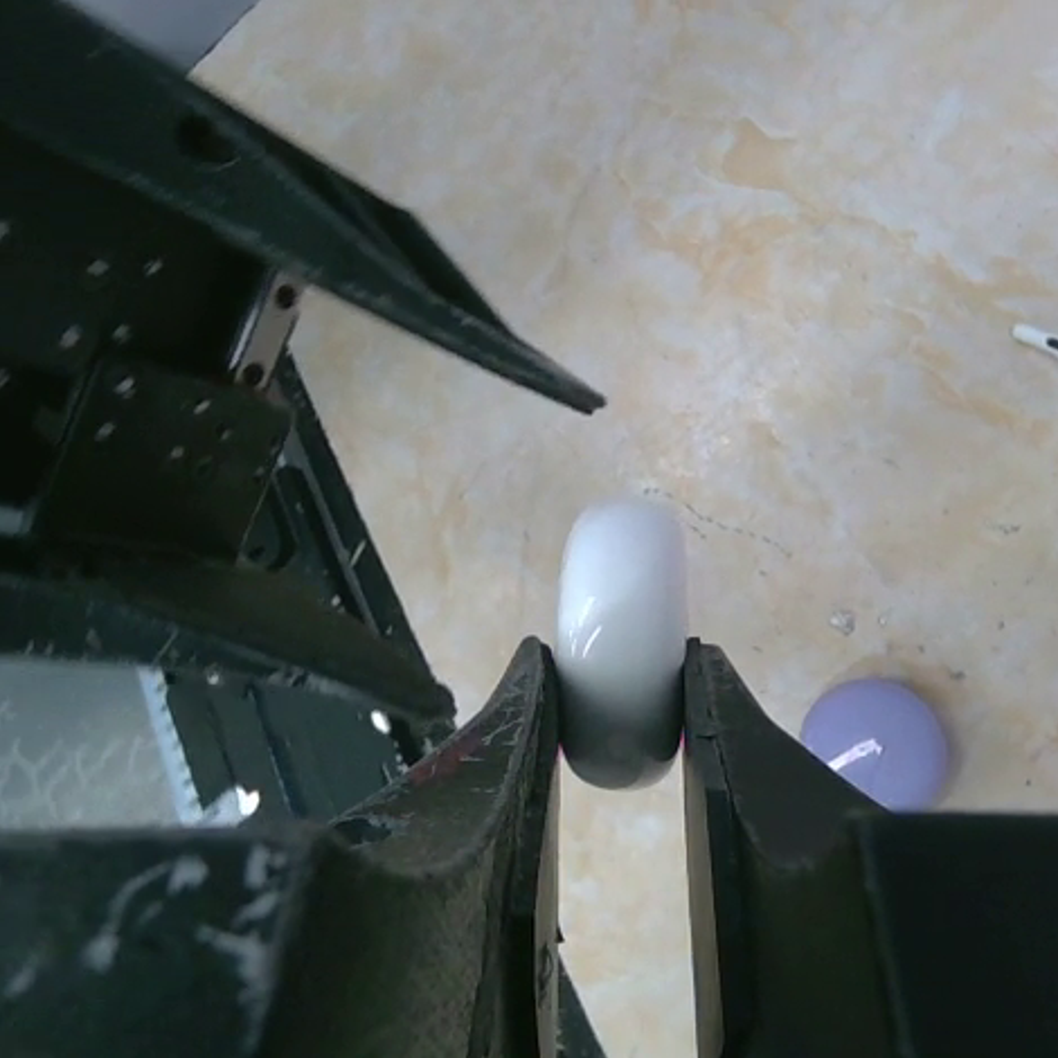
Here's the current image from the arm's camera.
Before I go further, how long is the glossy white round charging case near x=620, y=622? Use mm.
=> 46mm.
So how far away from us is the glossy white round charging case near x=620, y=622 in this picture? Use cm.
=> 12.8cm.
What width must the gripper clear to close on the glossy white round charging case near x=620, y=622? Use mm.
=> 19mm.
